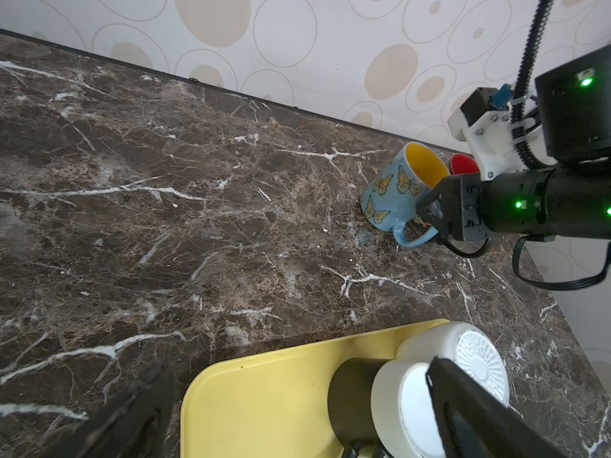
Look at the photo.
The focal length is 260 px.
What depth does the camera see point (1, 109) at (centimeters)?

28.3 cm

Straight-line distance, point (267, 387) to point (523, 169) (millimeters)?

332 mm

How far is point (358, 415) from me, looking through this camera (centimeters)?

23.8 cm

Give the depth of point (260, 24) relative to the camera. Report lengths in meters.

0.406 m

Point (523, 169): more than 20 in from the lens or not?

Nope

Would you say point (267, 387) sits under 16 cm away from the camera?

Nope

